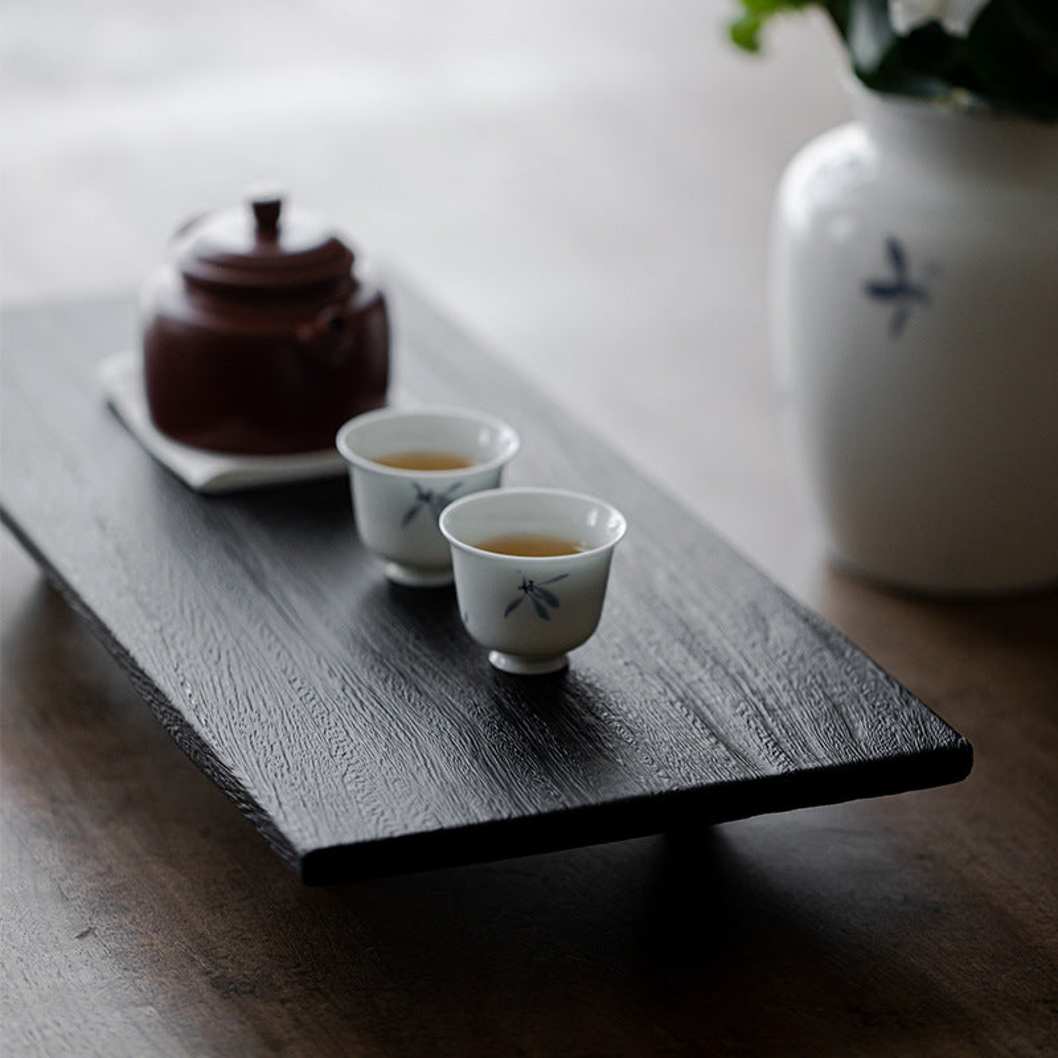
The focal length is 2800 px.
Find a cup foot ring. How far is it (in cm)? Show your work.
Pixel: (528, 663)
Opposite edges: (488, 659), (568, 664)
Apparent size = √((568 − 488)² + (664 − 659)²) = 80 px
Physical size ≈ 2.7 cm
Depth = focal length × physical size ÷ apparent size = 2800 × 2.7 ÷ 80 = 94.5 cm
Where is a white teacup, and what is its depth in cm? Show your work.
Pixel: (530, 583)
Opposite edges: (525, 673), (536, 488)
Apparent size = √((536 − 525)² + (673 − 488)²) = 185 px
Physical size ≈ 6.3 cm
Depth = focal length × physical size ÷ apparent size = 2800 × 6.3 ÷ 185 = 95.4 cm
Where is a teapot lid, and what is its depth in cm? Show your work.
Pixel: (262, 245)
Opposite edges: (177, 242), (352, 251)
Apparent size = √((352 − 177)² + (251 − 242)²) = 175 px
Physical size ≈ 6.9 cm
Depth = focal length × physical size ÷ apparent size = 2800 × 6.9 ÷ 175 = 110.4 cm
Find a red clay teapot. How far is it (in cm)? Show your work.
Pixel: (261, 333)
Opposite edges: (253, 191), (269, 452)
Apparent size = √((269 − 253)² + (452 − 191)²) = 261 px
Physical size ≈ 10.3 cm
Depth = focal length × physical size ÷ apparent size = 2800 × 10.3 ÷ 261 = 110.5 cm
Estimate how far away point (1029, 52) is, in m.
1.090
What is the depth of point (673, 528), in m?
1.070
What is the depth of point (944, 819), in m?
1.043
